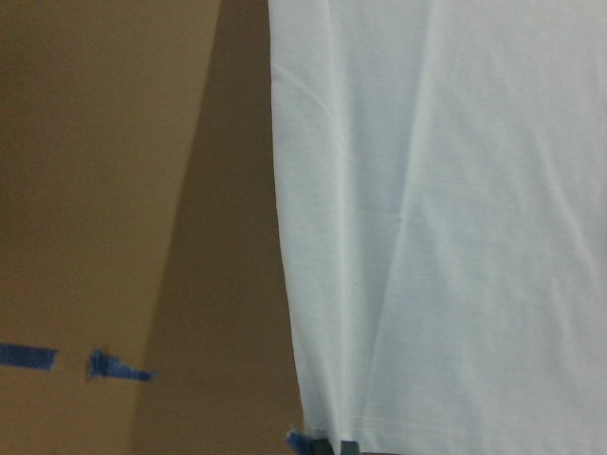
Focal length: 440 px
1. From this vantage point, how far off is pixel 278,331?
0.242 m
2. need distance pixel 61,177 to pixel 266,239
0.108 m
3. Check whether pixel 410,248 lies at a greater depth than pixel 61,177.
yes
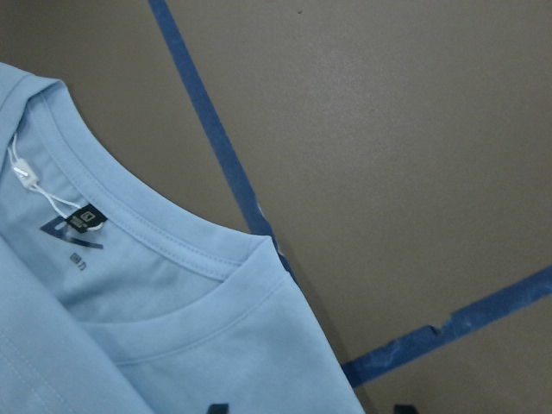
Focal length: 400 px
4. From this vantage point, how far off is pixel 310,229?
0.190 m
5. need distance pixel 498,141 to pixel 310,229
0.101 m
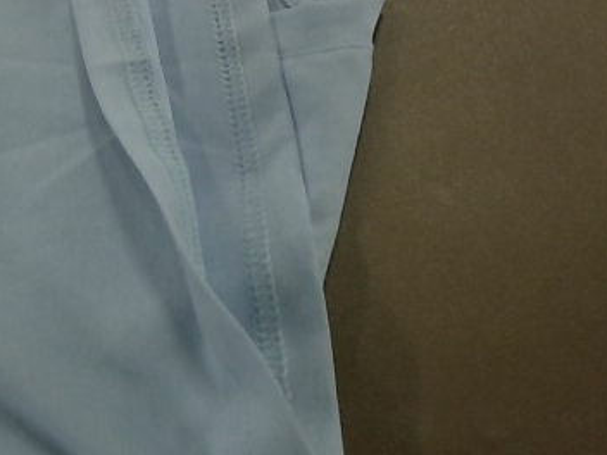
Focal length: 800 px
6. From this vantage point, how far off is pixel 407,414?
0.206 m
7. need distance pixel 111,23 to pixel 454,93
0.114 m
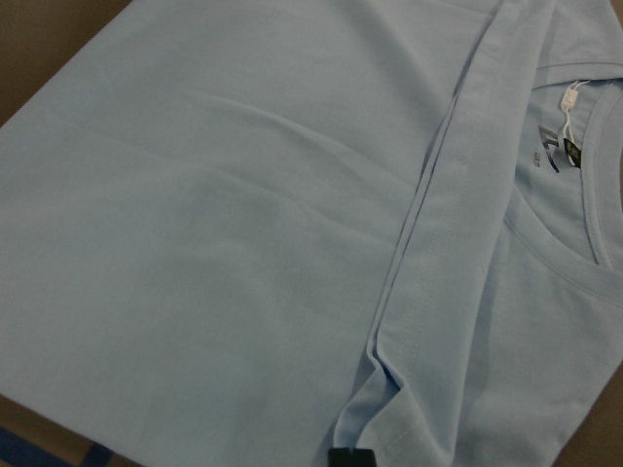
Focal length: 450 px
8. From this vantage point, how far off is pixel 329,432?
0.198 m
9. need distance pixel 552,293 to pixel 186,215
0.201 m
